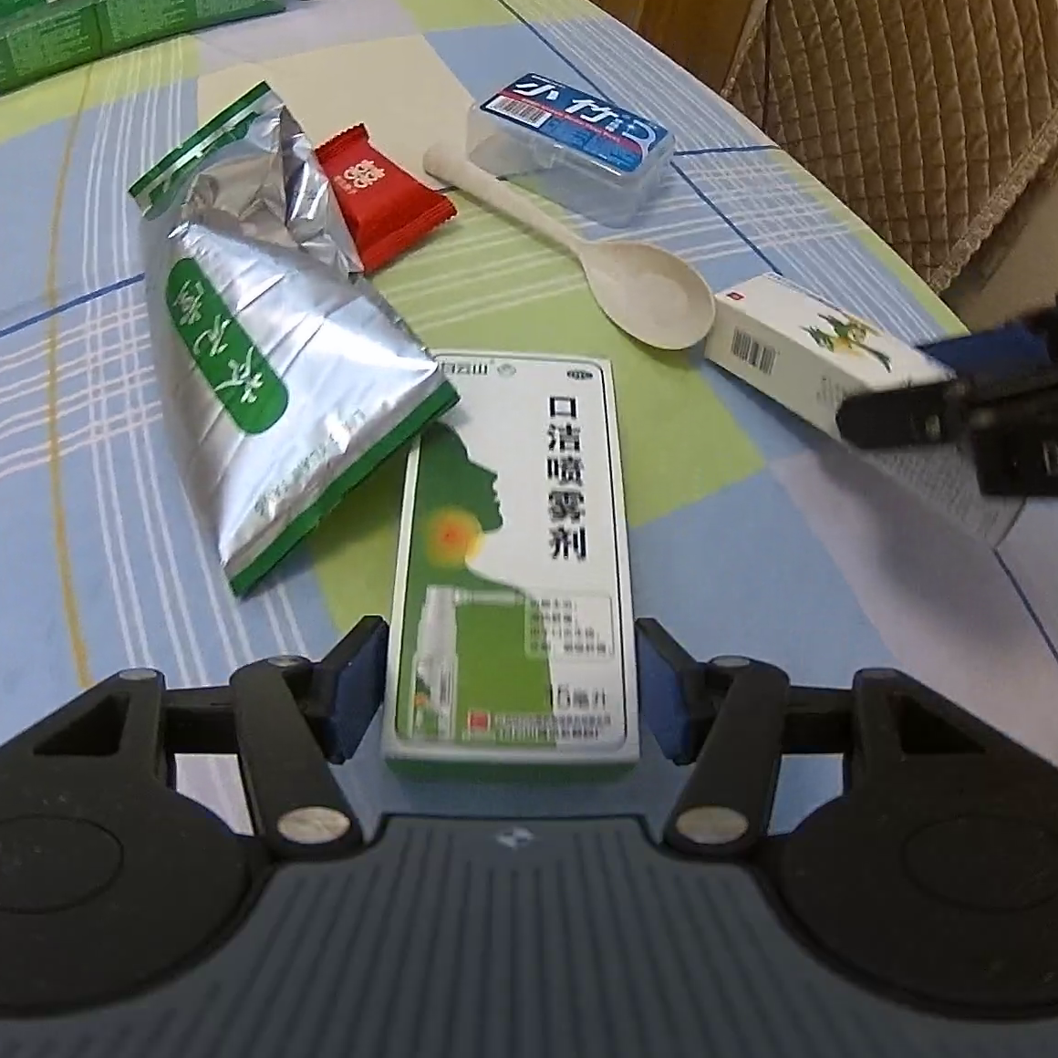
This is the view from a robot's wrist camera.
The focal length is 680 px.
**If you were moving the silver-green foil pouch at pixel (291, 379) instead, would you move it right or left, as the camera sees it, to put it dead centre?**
right

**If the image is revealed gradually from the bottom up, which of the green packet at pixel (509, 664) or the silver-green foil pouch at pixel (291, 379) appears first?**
the green packet

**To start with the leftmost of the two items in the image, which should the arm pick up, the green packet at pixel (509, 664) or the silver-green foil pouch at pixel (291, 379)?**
the silver-green foil pouch

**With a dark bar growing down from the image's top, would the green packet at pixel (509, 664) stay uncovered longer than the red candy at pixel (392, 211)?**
yes

